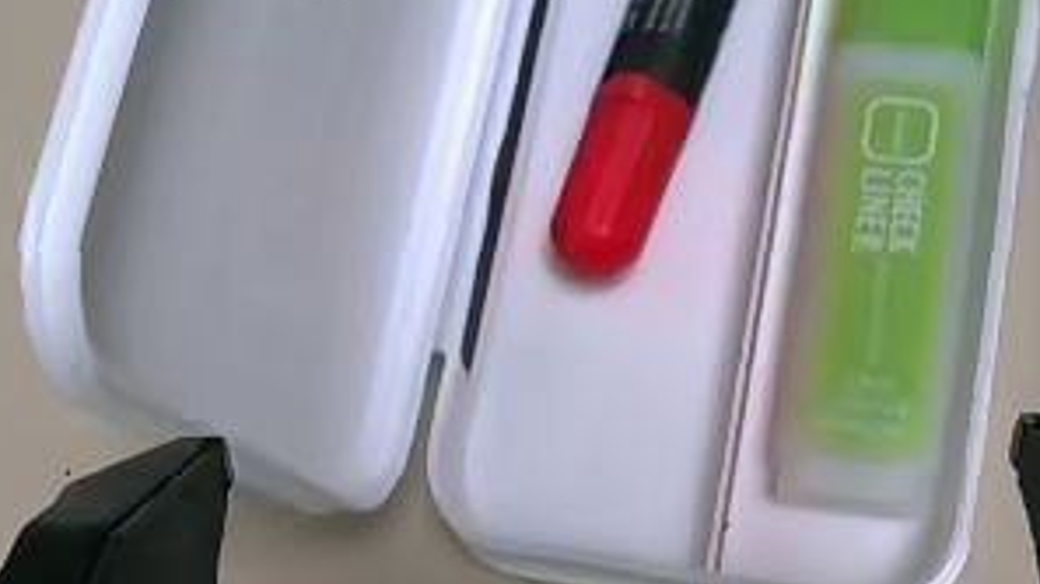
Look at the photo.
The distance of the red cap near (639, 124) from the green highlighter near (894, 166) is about 43 mm.
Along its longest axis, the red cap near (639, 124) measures 36 mm.
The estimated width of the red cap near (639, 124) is 15 mm.
